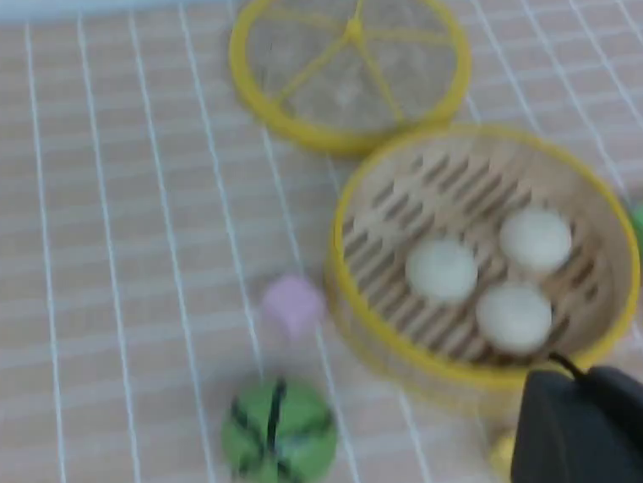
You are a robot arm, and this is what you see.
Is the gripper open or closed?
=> I can't tell, because too little of the gripper is clearly visible.
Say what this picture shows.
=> A blurry view from above shows a round, yellow-rimmed steamer basket holding three white buns on a checked surface, with a few colourful items around it.
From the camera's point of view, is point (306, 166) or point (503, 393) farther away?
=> point (306, 166)
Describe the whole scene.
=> A round steamer basket with a yellow rim sits on a pale brown surface with white grid lines, and three white bun-like pieces lie inside it. A round lid with a yellow rim rests behind it, while a small purple item and a green item with dark bands lie to its left. A dark shape fills the lower right corner, and the picture is blurry.
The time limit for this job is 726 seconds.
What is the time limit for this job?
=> 726 seconds
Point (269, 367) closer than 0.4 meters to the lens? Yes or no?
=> no
